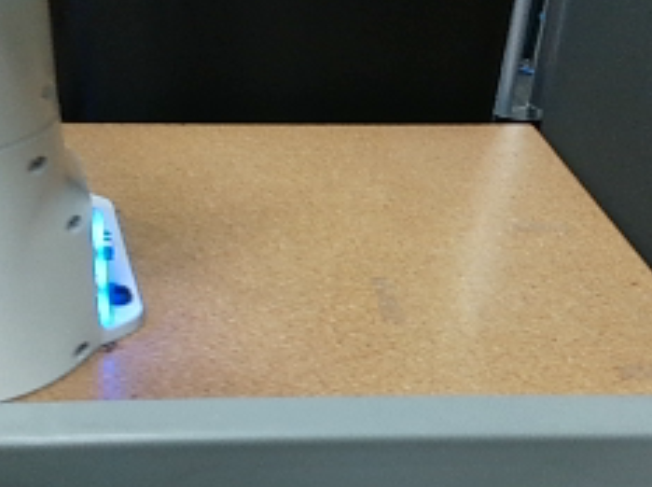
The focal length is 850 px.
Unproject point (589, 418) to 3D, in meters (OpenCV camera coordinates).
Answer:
(0.075, 0.050, 0.246)

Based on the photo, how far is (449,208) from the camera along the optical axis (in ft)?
2.230

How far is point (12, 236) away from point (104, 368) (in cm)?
10.3

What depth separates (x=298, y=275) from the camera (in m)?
0.585

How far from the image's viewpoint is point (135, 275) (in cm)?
56.9

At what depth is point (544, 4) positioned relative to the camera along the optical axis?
32.01 inches

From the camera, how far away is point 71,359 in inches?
19.02

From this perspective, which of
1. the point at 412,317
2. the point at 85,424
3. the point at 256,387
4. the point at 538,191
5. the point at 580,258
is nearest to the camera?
the point at 85,424

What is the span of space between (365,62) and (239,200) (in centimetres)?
22.9

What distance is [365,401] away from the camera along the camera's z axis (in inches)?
9.51

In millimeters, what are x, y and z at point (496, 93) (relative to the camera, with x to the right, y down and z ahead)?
(170, -149, 861)

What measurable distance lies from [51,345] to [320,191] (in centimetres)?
28.0

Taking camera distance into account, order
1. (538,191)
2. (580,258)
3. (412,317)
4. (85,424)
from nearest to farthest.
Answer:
1. (85,424)
2. (412,317)
3. (580,258)
4. (538,191)

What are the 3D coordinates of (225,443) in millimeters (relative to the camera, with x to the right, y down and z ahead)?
(-27, 53, 227)

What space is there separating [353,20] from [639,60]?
0.261 m

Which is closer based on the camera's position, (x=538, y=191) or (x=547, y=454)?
(x=547, y=454)

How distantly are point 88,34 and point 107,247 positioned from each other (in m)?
0.303

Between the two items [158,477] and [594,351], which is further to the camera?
[594,351]

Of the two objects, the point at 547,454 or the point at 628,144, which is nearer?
the point at 547,454

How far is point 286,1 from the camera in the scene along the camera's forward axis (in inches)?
30.30

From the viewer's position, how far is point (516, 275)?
608mm

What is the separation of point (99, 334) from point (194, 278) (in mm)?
90

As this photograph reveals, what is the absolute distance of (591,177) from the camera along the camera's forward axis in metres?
0.725
